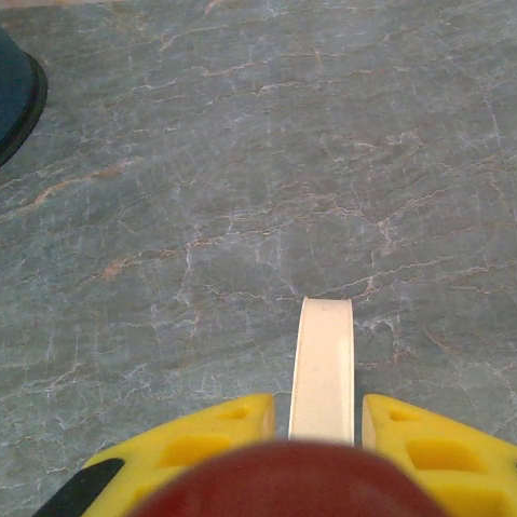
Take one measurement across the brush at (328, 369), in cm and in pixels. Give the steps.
True size ≈ 2.5 cm
Edge pixels: (294, 368), (354, 371)
Apparent size = √((354 - 294)² + (371 - 368)²) = 60 px
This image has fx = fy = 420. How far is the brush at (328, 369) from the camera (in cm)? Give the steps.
Distance from the camera = focal length · true size / apparent size = 420 · 2.5 / 60 = 17.5 cm
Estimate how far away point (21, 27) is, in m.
0.493
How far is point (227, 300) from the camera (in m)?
0.296
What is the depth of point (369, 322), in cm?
27.5
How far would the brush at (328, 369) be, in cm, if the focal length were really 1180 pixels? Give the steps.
Distance from the camera = focal length · true size / apparent size = 1180 · 2.5 / 60 = 49.2 cm
